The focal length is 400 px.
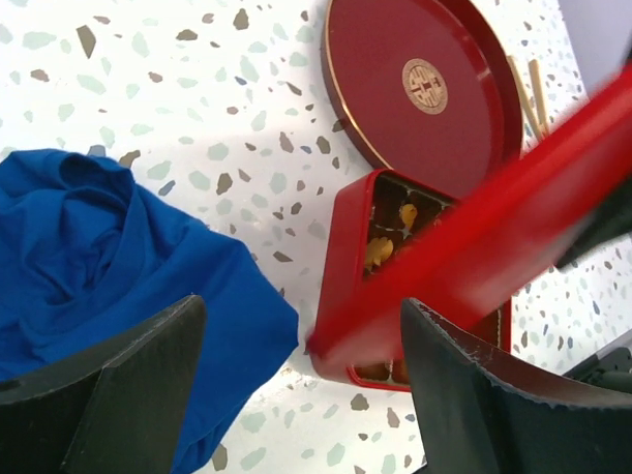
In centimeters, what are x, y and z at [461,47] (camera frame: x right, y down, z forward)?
(19.4, -25.3, 53.0)

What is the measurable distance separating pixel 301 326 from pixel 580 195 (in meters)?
0.235

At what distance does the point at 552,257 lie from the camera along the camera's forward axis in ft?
0.780

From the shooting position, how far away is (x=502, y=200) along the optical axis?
15.1 centimetres

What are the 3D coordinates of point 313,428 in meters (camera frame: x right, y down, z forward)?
(-0.002, 0.160, 0.334)

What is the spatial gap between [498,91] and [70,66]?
50.2 cm

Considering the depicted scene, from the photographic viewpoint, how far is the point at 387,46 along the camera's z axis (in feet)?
1.507

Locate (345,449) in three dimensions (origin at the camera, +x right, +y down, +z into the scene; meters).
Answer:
(0.026, 0.183, 0.344)

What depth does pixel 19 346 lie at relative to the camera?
0.740ft

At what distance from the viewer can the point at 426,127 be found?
465 millimetres

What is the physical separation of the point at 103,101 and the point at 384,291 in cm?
26.1

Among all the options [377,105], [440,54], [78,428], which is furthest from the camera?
[440,54]

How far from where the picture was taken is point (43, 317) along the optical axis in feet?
0.747

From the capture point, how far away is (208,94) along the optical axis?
347 mm

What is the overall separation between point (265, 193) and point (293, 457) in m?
0.220

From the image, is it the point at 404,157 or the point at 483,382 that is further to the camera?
the point at 404,157

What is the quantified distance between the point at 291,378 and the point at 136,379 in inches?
10.12

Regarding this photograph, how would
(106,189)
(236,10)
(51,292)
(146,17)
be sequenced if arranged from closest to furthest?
(51,292) → (106,189) → (146,17) → (236,10)

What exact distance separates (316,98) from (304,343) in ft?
0.771

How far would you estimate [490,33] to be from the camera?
528 mm

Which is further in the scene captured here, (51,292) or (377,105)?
(377,105)

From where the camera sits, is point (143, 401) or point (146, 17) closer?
point (143, 401)

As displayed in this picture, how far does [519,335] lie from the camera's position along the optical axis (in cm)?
48.0
